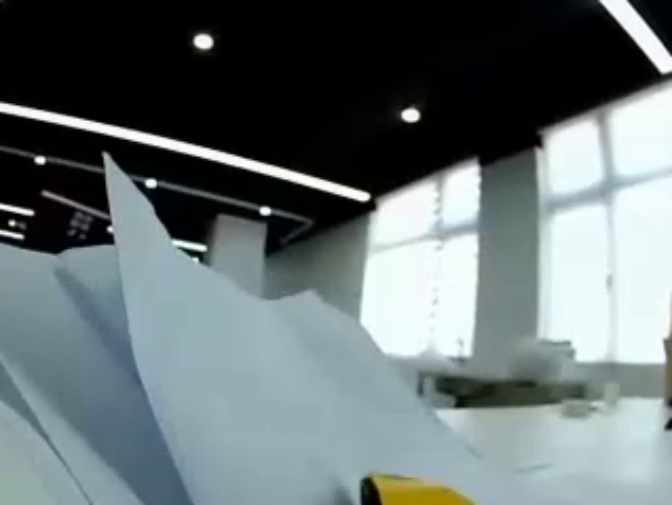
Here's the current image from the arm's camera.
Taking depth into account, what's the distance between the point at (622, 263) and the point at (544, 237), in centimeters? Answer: 69 cm
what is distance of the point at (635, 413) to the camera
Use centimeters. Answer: 111 cm
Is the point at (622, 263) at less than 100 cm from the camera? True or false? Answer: False
